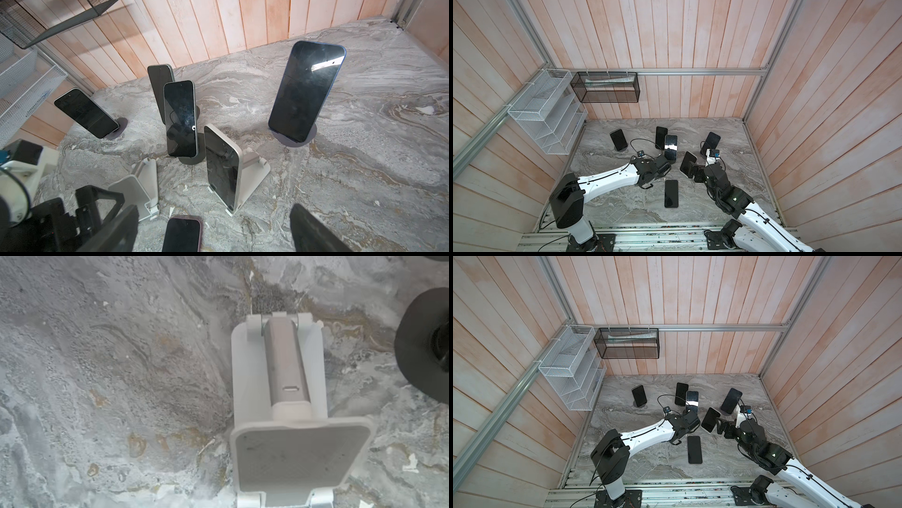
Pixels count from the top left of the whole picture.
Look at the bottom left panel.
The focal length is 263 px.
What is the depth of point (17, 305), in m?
0.194
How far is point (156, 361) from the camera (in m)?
0.194
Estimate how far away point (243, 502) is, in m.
0.175
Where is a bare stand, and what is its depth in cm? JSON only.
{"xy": [278, 423], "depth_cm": 11.0}
